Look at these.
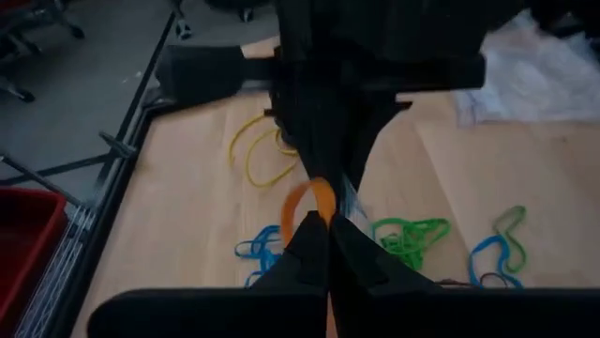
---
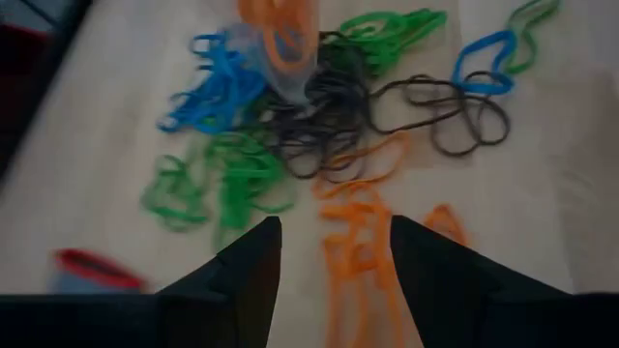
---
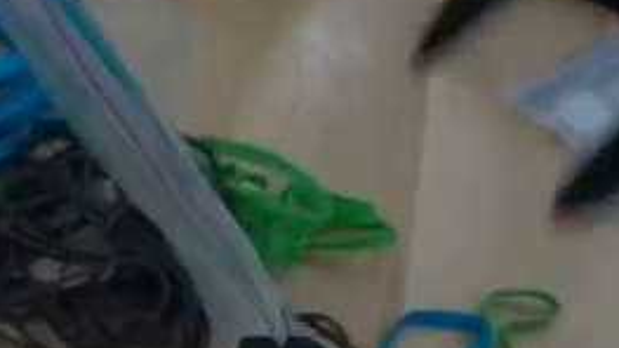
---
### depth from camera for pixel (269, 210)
0.288 meters or so.

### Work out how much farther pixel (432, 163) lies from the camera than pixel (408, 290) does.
The gap is 0.066 meters.

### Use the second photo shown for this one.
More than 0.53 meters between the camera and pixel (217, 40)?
no

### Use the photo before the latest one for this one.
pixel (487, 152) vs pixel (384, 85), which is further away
I'd go with pixel (384, 85).

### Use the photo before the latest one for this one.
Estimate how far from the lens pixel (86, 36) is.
Roughly 0.414 meters.

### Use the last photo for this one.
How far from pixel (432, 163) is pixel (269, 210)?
Roughly 0.113 meters.

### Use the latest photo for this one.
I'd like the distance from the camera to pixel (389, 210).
It's roughly 0.337 meters from the lens.

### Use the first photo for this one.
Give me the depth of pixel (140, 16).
Approximately 3.303 meters.

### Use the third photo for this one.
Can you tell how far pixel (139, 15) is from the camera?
Around 0.348 meters.

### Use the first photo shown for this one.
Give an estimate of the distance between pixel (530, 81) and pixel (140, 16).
It comes to 3.904 meters.

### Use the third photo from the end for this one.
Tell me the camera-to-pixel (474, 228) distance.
0.320 meters or so.

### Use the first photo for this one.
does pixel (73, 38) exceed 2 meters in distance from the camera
yes

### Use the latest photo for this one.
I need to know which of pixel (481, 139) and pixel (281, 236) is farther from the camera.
I'd go with pixel (481, 139).

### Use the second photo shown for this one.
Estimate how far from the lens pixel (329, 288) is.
It's roughly 0.199 meters from the lens.

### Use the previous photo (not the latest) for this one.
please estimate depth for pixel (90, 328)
Looks like 0.035 meters.

